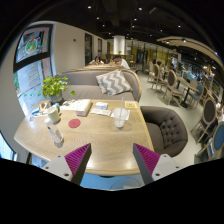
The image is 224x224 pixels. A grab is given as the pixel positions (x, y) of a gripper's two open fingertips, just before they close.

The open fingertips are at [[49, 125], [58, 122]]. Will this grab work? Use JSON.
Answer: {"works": false, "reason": "finger_hits_object"}

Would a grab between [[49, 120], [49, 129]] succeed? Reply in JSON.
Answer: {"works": true}

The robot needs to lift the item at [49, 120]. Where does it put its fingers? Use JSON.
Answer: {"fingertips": [[43, 126], [55, 124]]}

